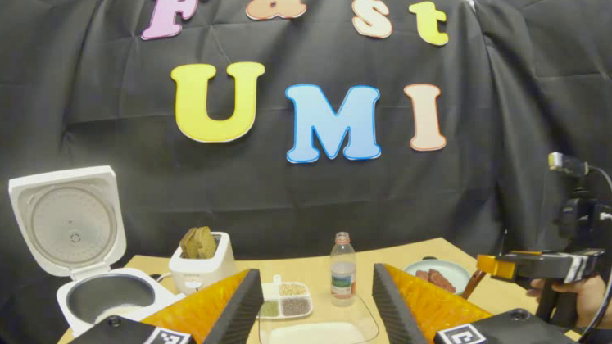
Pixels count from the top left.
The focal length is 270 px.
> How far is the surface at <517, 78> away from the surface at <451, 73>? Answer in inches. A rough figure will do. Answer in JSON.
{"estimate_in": 13}
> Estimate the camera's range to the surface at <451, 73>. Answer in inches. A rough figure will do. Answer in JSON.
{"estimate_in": 39}
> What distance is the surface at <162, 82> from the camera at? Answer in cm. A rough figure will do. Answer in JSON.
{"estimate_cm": 84}
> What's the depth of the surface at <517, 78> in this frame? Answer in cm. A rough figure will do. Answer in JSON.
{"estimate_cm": 74}
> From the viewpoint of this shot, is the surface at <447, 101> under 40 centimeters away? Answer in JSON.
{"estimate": false}
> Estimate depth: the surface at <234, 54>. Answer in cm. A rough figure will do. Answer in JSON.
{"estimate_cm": 87}
